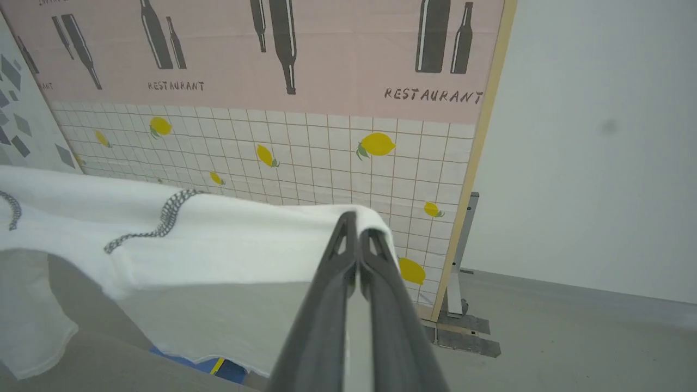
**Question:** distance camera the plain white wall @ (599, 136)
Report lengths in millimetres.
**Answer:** approximately 605 mm

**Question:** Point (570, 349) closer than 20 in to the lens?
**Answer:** nope

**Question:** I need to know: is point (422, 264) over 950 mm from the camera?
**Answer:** nope

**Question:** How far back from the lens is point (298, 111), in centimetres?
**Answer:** approximately 59.0 cm

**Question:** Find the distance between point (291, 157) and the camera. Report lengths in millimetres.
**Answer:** approximately 657 mm

